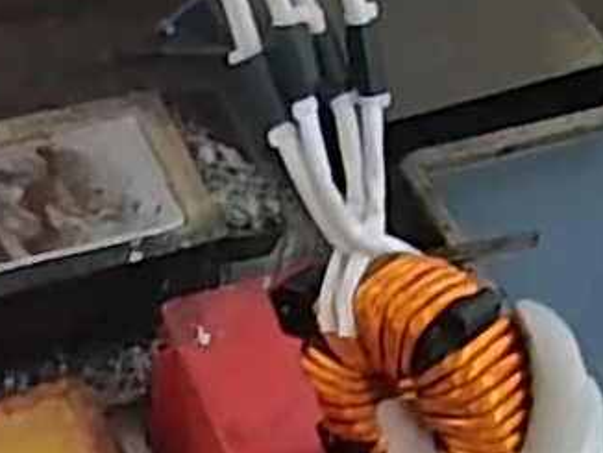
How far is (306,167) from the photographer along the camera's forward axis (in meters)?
0.501

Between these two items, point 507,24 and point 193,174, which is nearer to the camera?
point 193,174

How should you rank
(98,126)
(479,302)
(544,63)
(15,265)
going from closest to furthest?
1. (479,302)
2. (15,265)
3. (98,126)
4. (544,63)

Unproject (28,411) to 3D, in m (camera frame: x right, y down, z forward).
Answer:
(-0.148, 0.100, 0.658)

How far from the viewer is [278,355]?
2.102ft

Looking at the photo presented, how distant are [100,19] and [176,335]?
0.417 meters

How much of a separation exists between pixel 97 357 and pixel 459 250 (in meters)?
0.238

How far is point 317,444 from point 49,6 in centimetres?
53.4

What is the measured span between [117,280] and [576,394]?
367 millimetres

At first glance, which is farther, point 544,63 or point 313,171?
point 544,63

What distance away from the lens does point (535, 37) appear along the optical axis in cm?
90.7

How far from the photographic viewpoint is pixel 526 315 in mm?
493

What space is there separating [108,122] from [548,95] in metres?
0.345

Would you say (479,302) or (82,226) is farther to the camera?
(82,226)

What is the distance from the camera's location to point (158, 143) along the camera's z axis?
2.547 ft

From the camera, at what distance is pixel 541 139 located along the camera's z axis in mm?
841

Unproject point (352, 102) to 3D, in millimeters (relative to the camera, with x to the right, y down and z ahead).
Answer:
(22, -54, 525)

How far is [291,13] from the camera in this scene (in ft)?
1.600

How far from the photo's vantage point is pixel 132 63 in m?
0.940

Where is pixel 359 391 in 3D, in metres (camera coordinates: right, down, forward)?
(0.026, 0.073, 0.542)

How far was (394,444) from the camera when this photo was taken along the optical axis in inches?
19.92

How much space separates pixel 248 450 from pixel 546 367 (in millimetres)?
177

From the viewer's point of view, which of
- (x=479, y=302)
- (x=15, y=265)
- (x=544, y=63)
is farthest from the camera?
(x=544, y=63)
